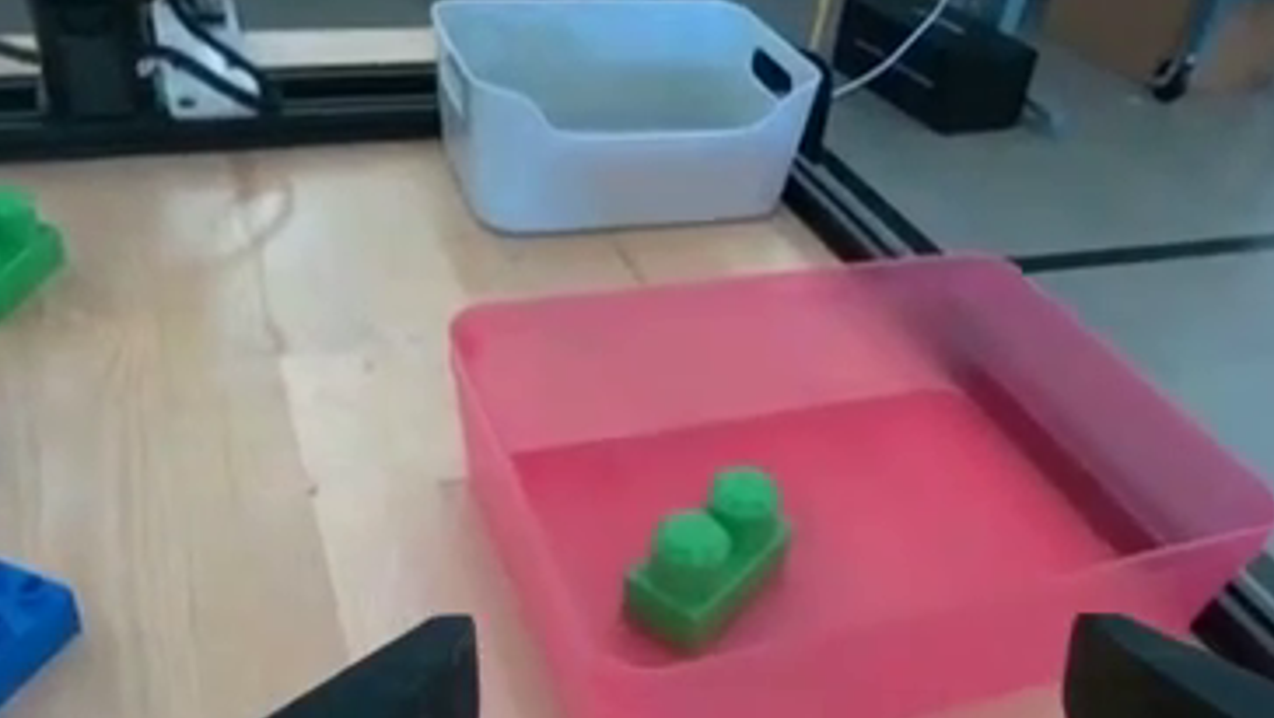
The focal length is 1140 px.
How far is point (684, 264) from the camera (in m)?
0.575
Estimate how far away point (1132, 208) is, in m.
2.573
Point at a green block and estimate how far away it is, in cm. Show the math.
Position in the image: (708, 565)
Endpoints: (645, 629), (775, 487)
Size in the image = sqrt((775 - 645)^2 + (629 - 487)^2) = 193 px
Actual size ≈ 6.4 cm
Distance from the camera = focal length * actual size / size in the image = 1140 * 6.4 / 193 = 37.8 cm
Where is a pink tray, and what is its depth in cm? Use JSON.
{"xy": [1013, 495], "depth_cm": 46.1}
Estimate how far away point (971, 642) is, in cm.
33.7
